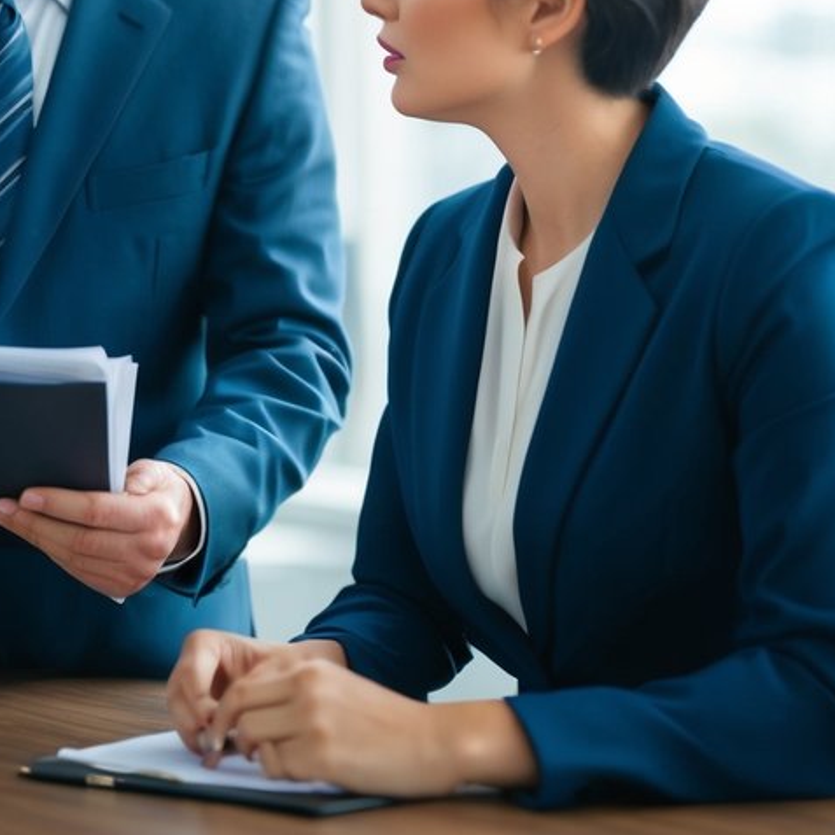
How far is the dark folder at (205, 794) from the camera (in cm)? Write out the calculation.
Endpoints: (20, 768), (374, 810)
Physical span ≈ 22.9 cm
Apparent span = sqrt((374 - 20)^2 + (810 - 768)^2) = 356 px
Focal length ≈ 2350 px
Depth = focal length * physical span / apparent span = 2350 * 22.9 / 356 = 151.2 cm
